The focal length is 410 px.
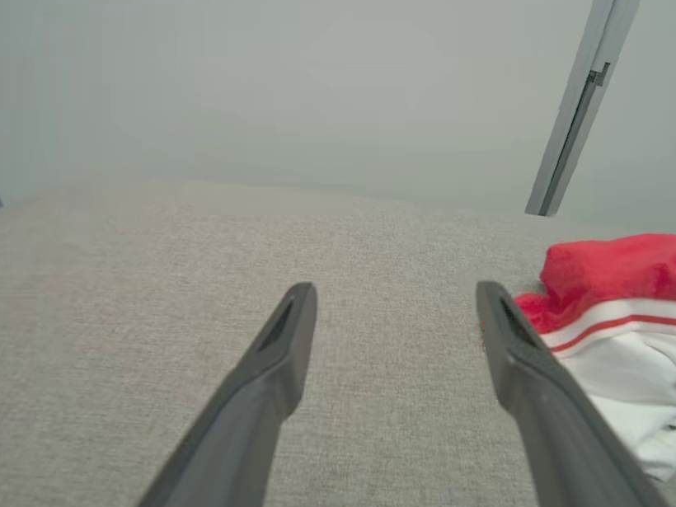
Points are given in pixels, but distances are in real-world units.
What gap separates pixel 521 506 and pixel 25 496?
7.71 inches

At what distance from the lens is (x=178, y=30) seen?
22.94 inches

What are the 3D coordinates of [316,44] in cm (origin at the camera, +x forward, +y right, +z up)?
(57.5, -3.0, 29.5)

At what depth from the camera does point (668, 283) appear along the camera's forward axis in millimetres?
170

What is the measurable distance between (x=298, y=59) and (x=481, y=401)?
1.774 ft

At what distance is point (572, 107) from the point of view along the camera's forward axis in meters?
0.585

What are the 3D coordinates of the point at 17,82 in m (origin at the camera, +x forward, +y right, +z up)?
(0.638, -0.461, 0.249)

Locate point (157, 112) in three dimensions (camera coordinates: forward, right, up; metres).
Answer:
(0.650, -0.267, 0.212)

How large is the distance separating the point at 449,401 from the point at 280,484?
87 mm

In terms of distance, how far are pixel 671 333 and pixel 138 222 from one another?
0.368 metres

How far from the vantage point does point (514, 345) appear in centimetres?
7.8

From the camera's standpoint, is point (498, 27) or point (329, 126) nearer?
point (498, 27)

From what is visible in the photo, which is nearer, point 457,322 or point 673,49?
point 457,322

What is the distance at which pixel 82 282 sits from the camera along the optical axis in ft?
0.932

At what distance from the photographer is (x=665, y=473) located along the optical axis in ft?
0.535

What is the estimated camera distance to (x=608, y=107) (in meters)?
0.581

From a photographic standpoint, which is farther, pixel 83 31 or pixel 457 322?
pixel 83 31

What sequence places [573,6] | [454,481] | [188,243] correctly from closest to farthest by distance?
[454,481] → [188,243] → [573,6]

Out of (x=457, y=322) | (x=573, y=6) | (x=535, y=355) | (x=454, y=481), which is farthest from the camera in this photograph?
(x=573, y=6)

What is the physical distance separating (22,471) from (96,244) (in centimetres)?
17.7

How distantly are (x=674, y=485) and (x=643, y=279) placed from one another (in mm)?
95

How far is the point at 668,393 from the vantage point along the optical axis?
169 millimetres

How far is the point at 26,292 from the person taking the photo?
27.6cm
